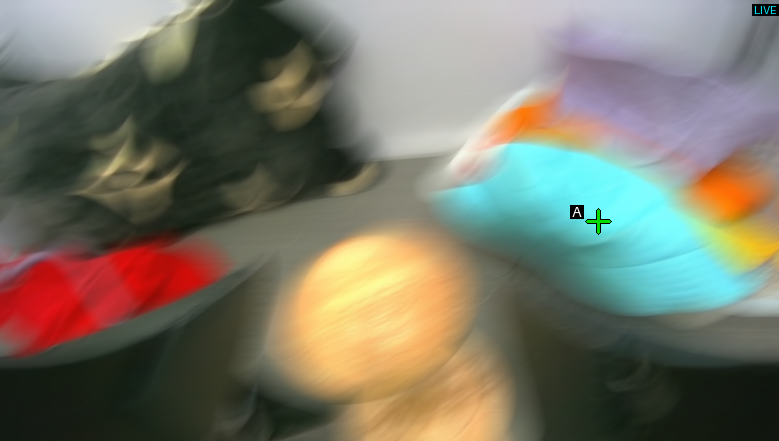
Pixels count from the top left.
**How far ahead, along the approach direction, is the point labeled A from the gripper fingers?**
0.136 m

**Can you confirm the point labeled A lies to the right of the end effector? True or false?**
true

